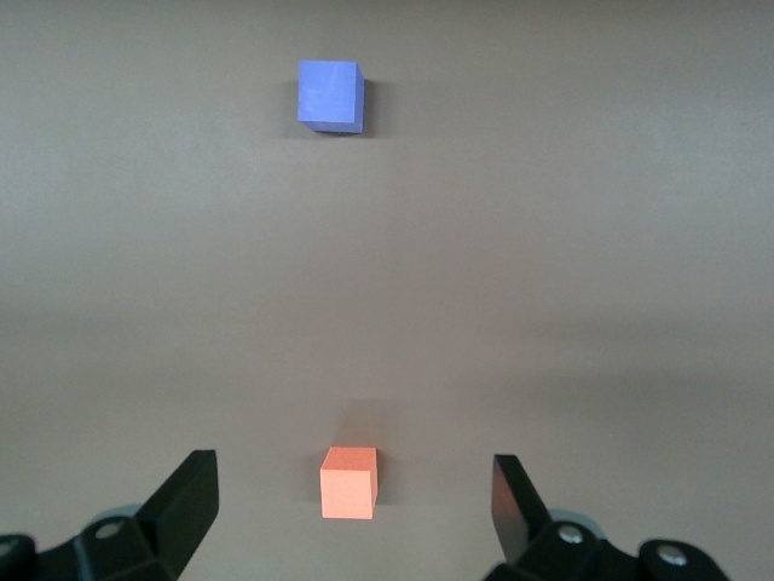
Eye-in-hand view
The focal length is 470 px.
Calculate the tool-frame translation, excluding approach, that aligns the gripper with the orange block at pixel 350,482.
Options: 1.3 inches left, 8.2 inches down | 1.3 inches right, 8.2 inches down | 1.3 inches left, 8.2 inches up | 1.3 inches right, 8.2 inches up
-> 1.3 inches left, 8.2 inches down
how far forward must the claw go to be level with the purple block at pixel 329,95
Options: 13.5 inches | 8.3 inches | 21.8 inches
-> 13.5 inches
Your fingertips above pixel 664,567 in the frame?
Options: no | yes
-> yes
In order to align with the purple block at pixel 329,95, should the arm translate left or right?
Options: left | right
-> left
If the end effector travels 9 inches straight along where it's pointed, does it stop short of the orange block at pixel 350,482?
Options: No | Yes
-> Yes
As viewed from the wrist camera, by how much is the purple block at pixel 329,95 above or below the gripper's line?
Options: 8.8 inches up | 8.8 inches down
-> 8.8 inches up
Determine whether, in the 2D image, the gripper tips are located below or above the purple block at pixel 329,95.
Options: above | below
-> below
